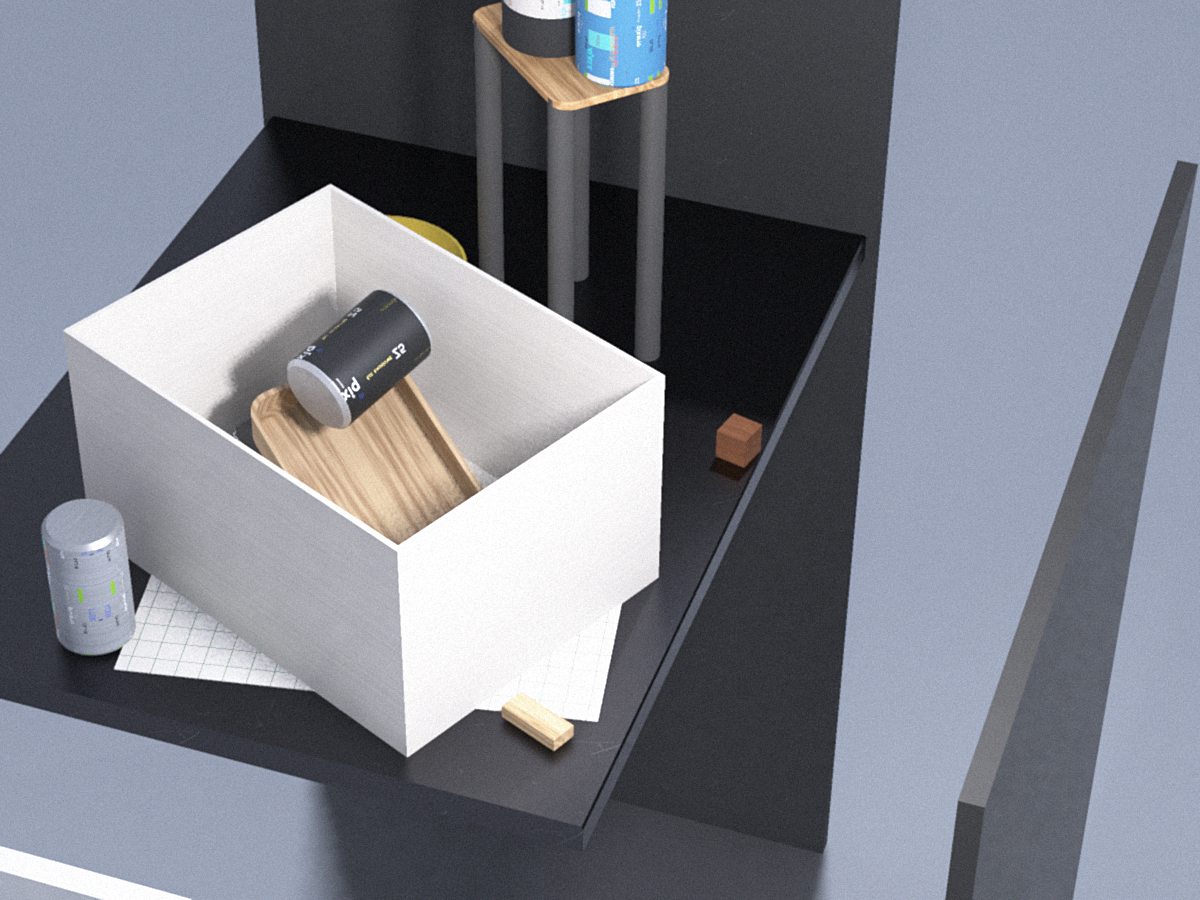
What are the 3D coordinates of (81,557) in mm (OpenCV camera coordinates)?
(-419, 87, 2308)

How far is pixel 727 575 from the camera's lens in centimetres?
321.1

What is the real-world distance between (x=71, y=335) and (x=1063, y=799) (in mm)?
1108

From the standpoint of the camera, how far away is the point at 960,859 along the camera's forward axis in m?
2.103

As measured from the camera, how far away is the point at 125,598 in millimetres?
2363

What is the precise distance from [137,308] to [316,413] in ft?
0.576

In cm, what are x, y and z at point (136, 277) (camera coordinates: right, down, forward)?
(-70.3, -26.1, 433.4)

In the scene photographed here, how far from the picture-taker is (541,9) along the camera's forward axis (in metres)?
2.493

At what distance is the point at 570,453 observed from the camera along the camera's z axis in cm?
227.4

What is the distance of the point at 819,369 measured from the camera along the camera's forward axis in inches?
117.72

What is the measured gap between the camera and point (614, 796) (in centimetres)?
349.7

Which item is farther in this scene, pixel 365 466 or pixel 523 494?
pixel 365 466

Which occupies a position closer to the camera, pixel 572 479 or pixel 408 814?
pixel 572 479

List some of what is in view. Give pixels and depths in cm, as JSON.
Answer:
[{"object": "can", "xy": [359, 359], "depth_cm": 241.4}, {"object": "block", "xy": [537, 721], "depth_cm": 230.7}]

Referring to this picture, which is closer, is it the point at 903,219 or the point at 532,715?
the point at 532,715

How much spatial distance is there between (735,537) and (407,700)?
96.8 cm

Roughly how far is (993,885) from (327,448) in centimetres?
68.5

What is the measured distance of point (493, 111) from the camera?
262.8cm
